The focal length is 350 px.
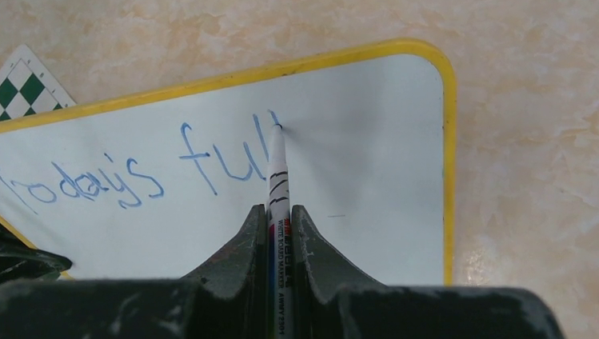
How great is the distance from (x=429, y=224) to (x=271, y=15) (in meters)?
0.320

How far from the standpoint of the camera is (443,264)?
23.8 cm

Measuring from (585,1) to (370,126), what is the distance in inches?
12.57

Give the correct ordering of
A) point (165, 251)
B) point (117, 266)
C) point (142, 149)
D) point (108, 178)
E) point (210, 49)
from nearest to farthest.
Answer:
point (142, 149)
point (108, 178)
point (165, 251)
point (117, 266)
point (210, 49)

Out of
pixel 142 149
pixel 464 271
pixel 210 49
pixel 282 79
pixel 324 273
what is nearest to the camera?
pixel 324 273

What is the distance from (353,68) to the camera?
15.5 centimetres

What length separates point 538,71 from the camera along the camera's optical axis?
1.101 ft

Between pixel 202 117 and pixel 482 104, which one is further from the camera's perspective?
pixel 482 104

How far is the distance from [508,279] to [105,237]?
35.9 centimetres

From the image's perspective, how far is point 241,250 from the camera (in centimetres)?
9.1

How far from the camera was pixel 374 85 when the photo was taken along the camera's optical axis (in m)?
0.157

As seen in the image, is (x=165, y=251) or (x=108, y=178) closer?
(x=108, y=178)

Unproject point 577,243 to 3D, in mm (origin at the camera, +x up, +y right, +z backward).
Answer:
(-67, 251, -315)

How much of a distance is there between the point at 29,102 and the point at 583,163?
2.283 ft

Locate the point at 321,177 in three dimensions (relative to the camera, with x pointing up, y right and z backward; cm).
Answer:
(-0.4, 1.3, -20.0)

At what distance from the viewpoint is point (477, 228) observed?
33.6 cm

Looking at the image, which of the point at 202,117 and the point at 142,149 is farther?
the point at 142,149

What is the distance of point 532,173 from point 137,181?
0.343 metres

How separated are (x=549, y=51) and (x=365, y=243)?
27.6 cm

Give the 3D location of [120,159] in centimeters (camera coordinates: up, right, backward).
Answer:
(0.6, -11.2, -21.2)

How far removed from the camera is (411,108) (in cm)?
16.2

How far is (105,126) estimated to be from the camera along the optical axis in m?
0.196

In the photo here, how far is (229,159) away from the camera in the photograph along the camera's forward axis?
0.200 m
